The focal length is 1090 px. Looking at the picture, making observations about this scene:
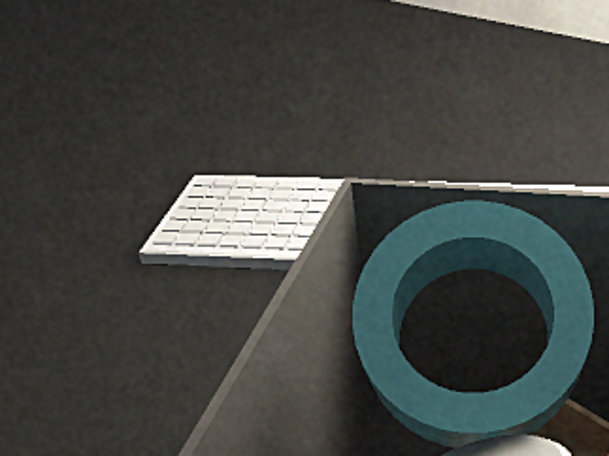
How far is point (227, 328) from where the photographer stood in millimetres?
819

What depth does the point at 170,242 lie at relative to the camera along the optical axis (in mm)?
906

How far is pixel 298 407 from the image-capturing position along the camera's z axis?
0.566m

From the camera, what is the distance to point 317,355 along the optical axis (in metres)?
0.591

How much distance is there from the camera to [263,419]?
0.520 meters

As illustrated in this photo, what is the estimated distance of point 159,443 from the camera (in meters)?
0.716

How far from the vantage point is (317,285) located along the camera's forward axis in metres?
0.585
